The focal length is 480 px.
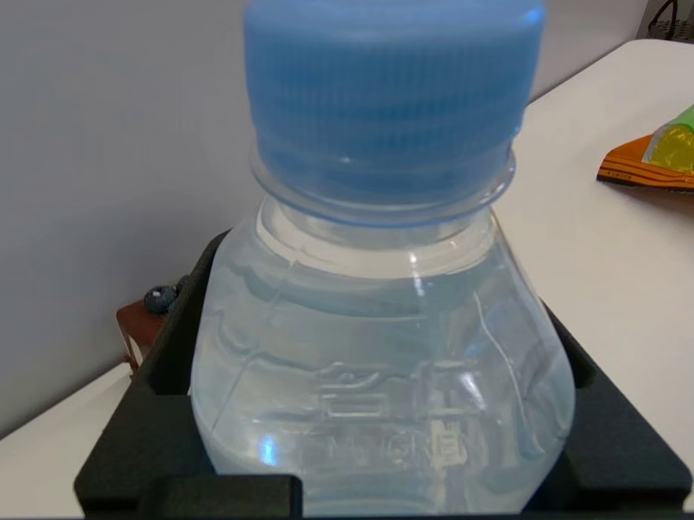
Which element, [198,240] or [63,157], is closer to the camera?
[63,157]

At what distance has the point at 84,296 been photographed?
236mm

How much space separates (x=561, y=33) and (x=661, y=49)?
0.182m

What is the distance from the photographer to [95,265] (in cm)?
23.4

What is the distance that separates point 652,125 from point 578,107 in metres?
0.066

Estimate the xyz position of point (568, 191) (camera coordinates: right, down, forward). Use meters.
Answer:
(0.164, -0.051, 0.366)

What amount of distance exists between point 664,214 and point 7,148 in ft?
1.267

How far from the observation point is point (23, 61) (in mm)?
176

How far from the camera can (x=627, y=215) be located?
34.2cm

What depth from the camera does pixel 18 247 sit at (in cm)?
20.3

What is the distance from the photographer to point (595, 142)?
418 millimetres

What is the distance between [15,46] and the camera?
172mm

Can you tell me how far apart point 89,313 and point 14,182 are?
0.265 ft

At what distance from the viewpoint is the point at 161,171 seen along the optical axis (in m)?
0.238

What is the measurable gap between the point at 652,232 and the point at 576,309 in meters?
0.096

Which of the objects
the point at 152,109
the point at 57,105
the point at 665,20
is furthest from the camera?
the point at 665,20

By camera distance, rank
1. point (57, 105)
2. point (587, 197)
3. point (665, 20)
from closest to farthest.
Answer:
point (57, 105), point (587, 197), point (665, 20)

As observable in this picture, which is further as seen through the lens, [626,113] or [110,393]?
[626,113]

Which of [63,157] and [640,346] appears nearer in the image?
[63,157]

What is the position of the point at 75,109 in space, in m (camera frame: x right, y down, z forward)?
(-0.116, -0.065, 0.196)

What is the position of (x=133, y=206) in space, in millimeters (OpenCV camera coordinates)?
(-108, -27, 235)

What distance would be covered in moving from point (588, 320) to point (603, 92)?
0.323 meters

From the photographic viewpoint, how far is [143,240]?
0.247 m
